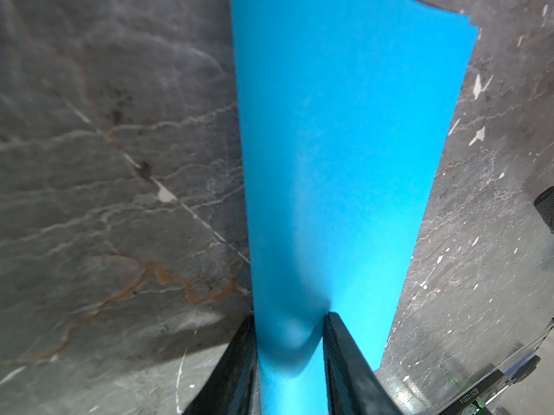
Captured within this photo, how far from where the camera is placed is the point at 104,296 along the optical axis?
7.0 cm

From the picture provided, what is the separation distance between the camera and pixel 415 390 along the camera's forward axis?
0.23 meters

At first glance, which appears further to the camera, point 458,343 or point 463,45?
point 458,343

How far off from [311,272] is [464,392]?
0.45 meters

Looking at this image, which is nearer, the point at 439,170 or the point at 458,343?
the point at 439,170

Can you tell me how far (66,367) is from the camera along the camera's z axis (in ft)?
0.24

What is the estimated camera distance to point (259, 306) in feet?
0.29

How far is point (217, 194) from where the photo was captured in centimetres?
6.9

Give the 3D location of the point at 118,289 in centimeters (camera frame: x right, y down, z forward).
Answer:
(-4.5, 2.2, 7.0)

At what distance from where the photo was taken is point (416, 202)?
0.10 meters

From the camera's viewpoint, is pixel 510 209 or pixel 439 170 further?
pixel 510 209

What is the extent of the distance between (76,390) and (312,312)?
80mm

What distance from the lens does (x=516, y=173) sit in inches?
5.42

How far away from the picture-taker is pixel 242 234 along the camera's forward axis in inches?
3.08

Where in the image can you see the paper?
(336, 162)

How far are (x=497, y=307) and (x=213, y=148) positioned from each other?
0.33m

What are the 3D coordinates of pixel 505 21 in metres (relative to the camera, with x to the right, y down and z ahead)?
(0.091, -0.069, 0.084)

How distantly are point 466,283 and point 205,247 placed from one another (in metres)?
0.20
